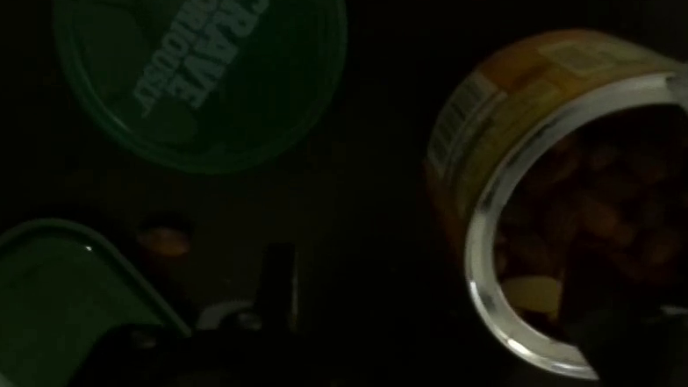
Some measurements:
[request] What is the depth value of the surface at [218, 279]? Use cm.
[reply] 23.3 cm
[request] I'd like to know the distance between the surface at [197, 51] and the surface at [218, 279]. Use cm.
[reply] 8.3 cm
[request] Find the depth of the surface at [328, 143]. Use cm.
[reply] 21.4 cm
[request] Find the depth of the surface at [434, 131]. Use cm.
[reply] 20.7 cm
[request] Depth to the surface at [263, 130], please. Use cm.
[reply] 20.7 cm
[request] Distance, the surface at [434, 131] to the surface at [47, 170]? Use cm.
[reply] 12.9 cm
